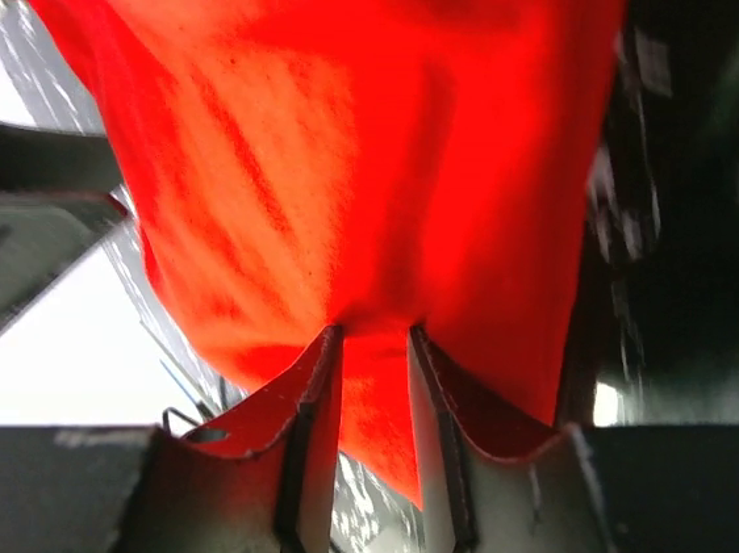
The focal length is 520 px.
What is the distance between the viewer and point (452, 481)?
69mm

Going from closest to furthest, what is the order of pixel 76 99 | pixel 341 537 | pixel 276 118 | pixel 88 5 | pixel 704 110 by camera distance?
pixel 704 110, pixel 276 118, pixel 88 5, pixel 76 99, pixel 341 537

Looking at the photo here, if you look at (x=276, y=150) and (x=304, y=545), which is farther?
(x=276, y=150)

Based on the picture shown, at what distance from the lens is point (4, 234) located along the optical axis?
176mm

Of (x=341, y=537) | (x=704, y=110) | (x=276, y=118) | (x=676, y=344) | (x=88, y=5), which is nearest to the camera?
(x=704, y=110)

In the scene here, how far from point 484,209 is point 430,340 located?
0.126ft

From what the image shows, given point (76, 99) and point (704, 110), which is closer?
point (704, 110)

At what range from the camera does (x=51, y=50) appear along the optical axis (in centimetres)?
34.1

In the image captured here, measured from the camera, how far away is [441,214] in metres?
0.11

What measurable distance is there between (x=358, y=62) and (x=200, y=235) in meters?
0.10

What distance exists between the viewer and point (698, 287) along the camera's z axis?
82 millimetres

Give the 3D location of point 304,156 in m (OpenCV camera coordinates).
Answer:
(-0.016, -0.030, 0.128)

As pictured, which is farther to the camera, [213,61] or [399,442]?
[399,442]

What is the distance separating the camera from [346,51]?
4.15 inches

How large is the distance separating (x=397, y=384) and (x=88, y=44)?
153mm

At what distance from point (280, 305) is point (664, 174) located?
0.387 ft

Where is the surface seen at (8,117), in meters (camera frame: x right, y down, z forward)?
(-0.413, -0.182, 0.590)

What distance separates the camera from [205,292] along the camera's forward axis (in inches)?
7.65

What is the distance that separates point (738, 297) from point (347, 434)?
0.410 feet

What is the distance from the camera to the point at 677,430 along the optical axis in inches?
1.32

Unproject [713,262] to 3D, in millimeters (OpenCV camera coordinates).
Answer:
(53, -2, 78)

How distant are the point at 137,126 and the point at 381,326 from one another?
111mm

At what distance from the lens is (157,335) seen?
70.0 centimetres
